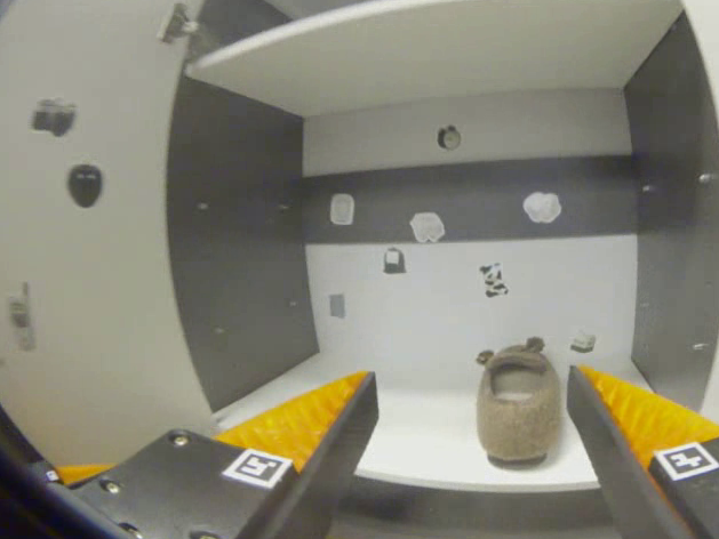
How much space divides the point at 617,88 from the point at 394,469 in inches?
23.70

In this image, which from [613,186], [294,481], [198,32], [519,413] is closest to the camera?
[294,481]

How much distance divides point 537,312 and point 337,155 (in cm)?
40.9

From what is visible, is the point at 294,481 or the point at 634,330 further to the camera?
the point at 634,330

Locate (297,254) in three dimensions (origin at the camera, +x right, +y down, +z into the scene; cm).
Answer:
(-10.2, -2.6, 59.5)

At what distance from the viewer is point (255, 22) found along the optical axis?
395 mm

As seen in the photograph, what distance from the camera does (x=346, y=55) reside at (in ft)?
1.11

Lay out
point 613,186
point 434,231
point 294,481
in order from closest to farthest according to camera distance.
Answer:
point 294,481 < point 613,186 < point 434,231

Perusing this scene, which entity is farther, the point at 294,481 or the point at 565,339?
the point at 565,339

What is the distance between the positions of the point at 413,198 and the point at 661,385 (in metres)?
0.44

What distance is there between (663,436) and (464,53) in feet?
1.36

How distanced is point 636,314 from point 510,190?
0.907ft

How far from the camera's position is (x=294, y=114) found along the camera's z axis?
548mm

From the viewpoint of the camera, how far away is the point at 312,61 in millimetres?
352

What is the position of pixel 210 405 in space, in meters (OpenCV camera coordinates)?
(-0.193, 0.188, 0.397)

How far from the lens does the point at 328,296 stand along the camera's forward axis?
2.017 ft

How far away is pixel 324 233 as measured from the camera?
594 millimetres

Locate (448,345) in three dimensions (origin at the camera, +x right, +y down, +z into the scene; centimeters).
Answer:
(13.1, 13.5, 54.1)

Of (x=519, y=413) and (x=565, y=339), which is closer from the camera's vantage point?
(x=519, y=413)

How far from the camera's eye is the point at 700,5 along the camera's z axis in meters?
0.09

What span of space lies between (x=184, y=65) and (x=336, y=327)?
1.620 feet

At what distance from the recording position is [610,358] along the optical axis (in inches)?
17.13

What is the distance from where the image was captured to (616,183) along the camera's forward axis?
1.270ft
